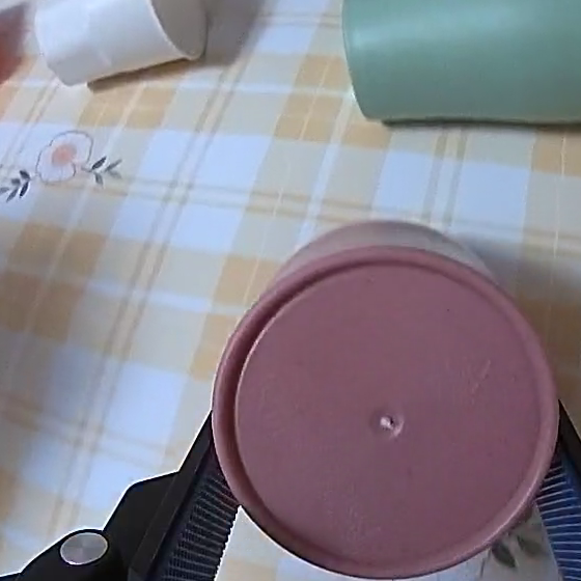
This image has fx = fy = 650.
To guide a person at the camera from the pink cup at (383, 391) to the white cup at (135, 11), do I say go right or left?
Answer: left
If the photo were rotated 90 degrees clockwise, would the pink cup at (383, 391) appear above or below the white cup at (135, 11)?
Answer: below
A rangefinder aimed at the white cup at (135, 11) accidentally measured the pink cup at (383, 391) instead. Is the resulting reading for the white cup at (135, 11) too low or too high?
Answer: too low
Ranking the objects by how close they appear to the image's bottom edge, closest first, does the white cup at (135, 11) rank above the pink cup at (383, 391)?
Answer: no
